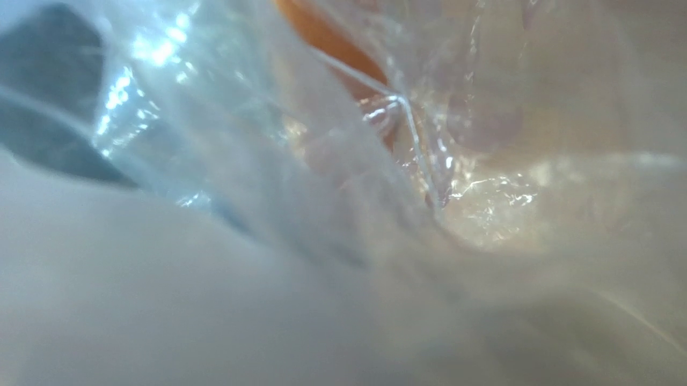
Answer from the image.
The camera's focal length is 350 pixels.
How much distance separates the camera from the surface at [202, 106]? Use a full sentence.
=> Measured from the camera, the surface at [202, 106] is 0.143 metres away.
